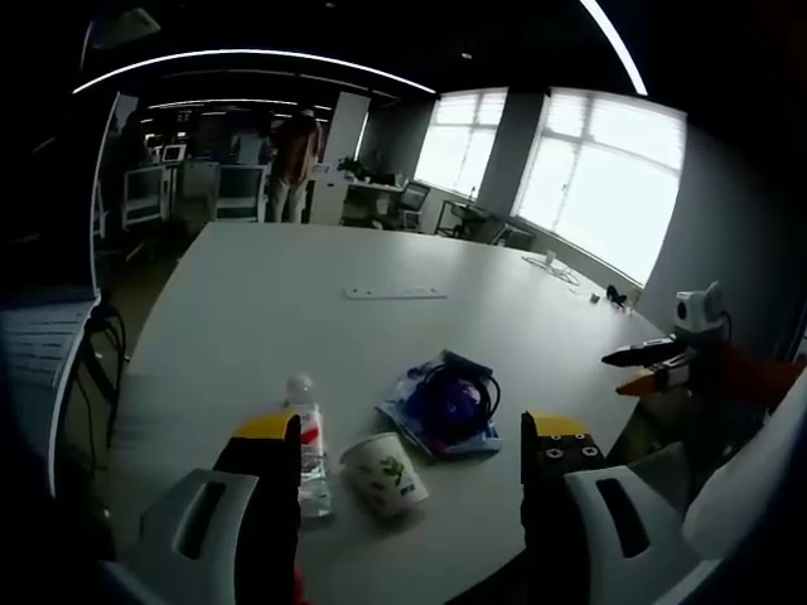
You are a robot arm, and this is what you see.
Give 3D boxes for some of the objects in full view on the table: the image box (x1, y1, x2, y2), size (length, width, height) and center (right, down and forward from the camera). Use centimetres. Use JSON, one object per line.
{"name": "white paper cup", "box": [340, 432, 429, 518], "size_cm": [7.8, 5.5, 6.4], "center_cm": [-2.3, 18.2, 22.2]}

